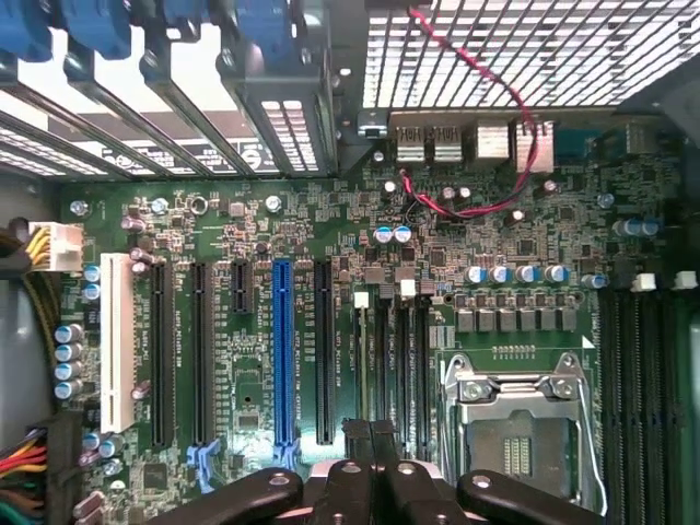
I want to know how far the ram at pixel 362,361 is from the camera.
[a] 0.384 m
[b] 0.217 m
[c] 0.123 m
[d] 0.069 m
[b] 0.217 m
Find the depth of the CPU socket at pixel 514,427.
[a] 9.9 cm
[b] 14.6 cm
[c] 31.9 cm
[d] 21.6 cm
[d] 21.6 cm
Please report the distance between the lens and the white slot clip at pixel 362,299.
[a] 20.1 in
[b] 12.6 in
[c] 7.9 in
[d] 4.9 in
[c] 7.9 in
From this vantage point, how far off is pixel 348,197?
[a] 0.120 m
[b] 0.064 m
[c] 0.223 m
[c] 0.223 m
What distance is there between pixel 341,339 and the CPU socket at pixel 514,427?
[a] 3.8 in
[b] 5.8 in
[a] 3.8 in
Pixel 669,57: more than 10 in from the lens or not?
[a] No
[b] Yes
[a] No
